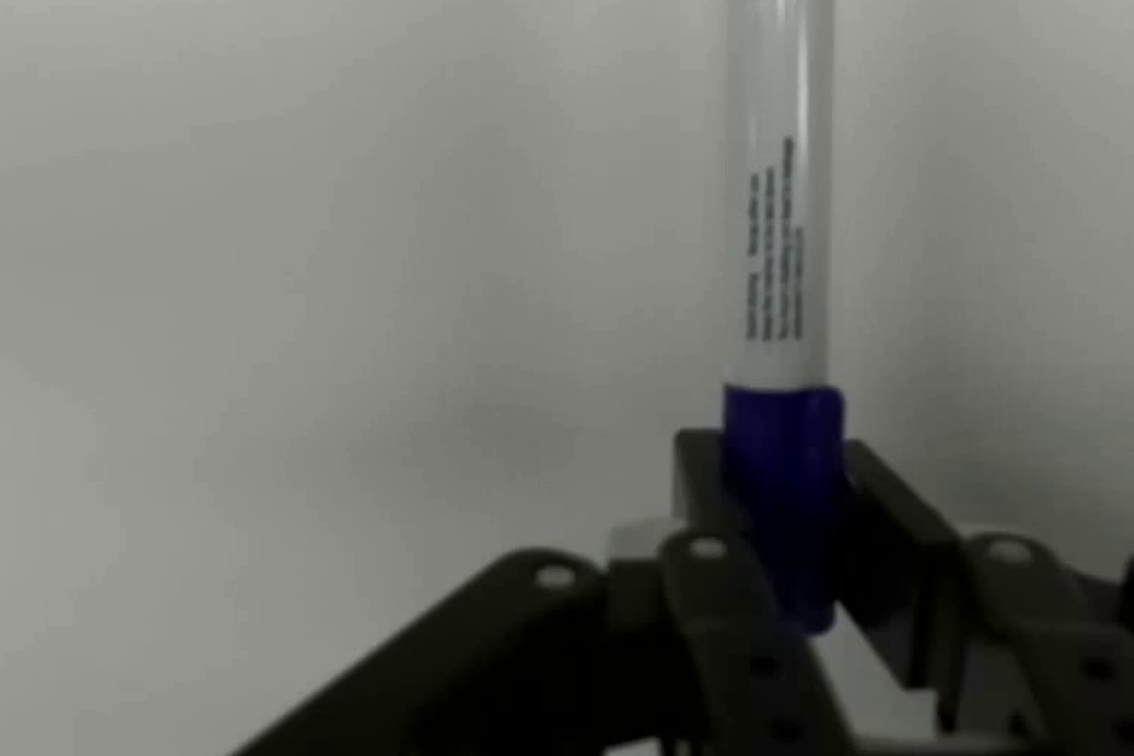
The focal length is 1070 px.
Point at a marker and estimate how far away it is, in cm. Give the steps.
Pixel: (784, 410)
Endpoints: (730, 240), (828, 240)
Size in the image = 828 - 730 = 98 px
Physical size ≈ 1.4 cm
Depth = focal length × physical size / size in the image = 1070 × 1.4 / 98 = 15.3 cm
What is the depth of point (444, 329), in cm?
22.8
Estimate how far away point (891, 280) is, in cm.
21.5
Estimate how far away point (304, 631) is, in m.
0.25
